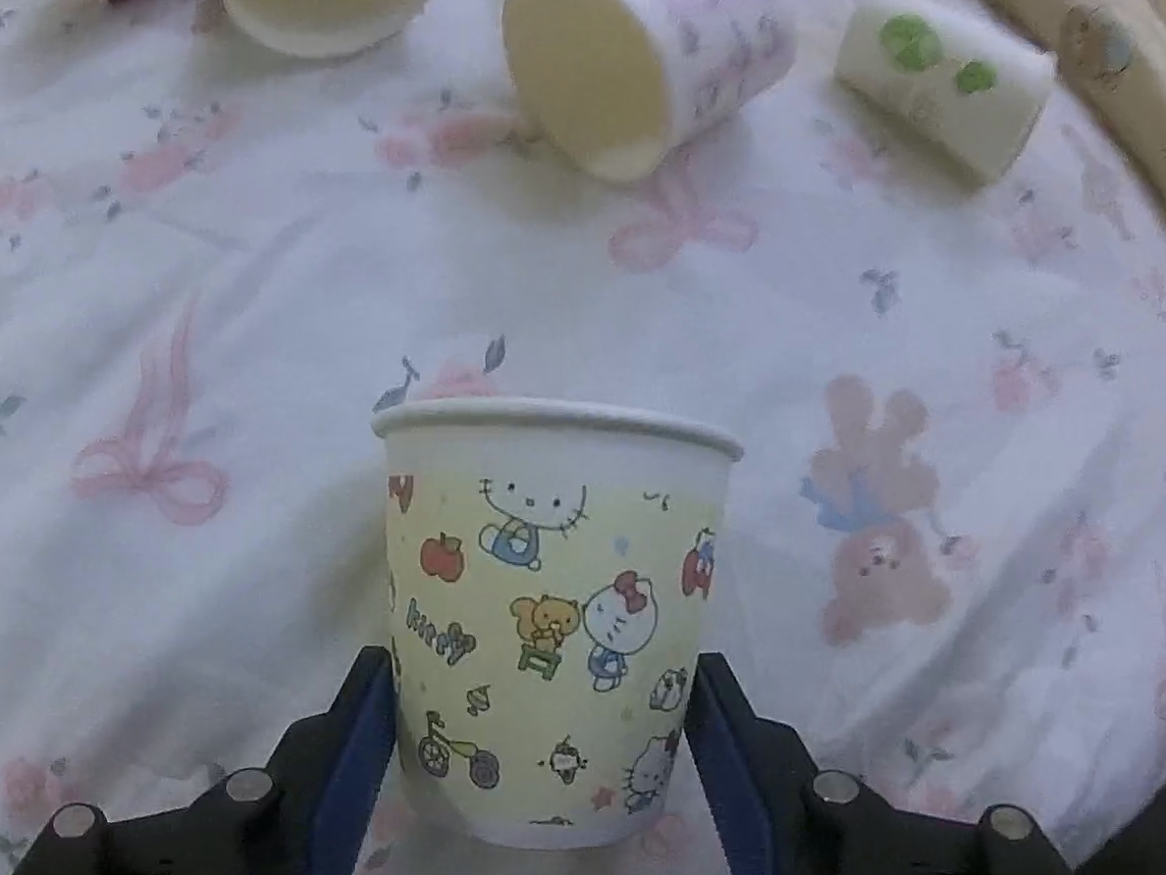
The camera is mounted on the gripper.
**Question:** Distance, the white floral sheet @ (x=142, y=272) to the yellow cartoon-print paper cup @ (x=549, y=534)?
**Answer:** ~149 mm

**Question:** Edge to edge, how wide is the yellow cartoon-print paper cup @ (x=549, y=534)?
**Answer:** ~52 mm

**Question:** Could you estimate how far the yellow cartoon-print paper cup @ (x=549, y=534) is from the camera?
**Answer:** ~90 mm

